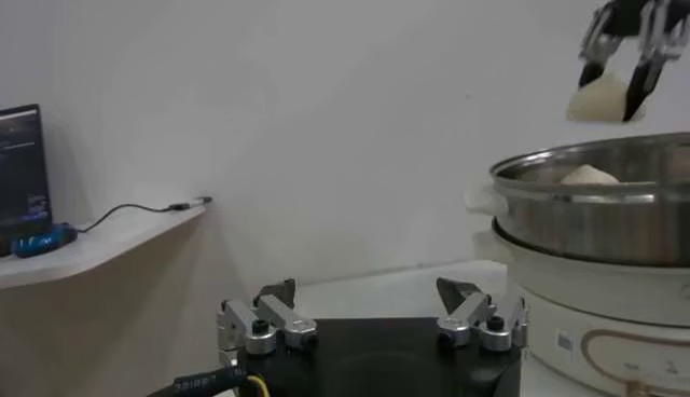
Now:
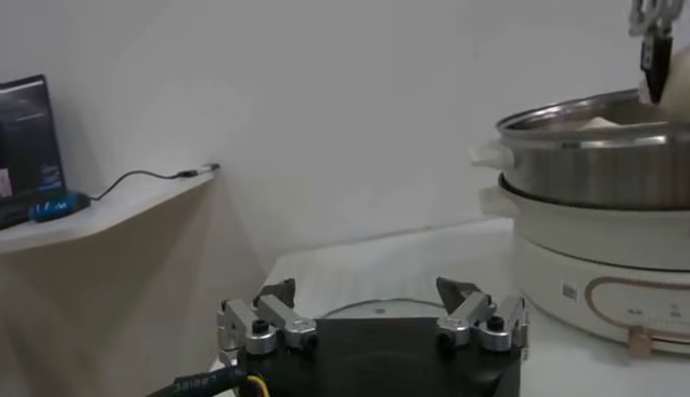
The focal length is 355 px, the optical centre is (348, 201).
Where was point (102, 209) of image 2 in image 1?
[89, 246]
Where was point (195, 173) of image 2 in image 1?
[187, 206]
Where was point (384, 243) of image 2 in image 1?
[376, 280]
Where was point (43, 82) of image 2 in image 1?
[37, 111]
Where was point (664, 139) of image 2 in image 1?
[653, 198]
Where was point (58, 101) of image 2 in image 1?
[51, 131]
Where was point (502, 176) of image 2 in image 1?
[496, 221]
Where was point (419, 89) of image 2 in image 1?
[413, 129]
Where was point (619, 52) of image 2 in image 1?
hidden
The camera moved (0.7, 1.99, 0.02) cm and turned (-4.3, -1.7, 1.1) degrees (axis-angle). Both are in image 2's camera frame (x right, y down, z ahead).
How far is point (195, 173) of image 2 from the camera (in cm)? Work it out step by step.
Same point in image 1: (187, 206)
Lens distortion: small
Corrected for the turn = (187, 206) rotated by (4.3, 1.7, -1.1) degrees = (199, 182)
Parallax in y = 182 - 173 = 9 px, too small to triangulate
Depth by eye ≈ 69.6 cm
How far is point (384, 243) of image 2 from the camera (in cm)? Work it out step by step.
Same point in image 1: (376, 280)
Lens distortion: small
Corrected for the turn = (376, 280) rotated by (4.3, 1.7, -1.1) degrees = (387, 252)
Parallax in y = 252 - 243 = 9 px, too small to triangulate
Depth by eye ≈ 71.8 cm
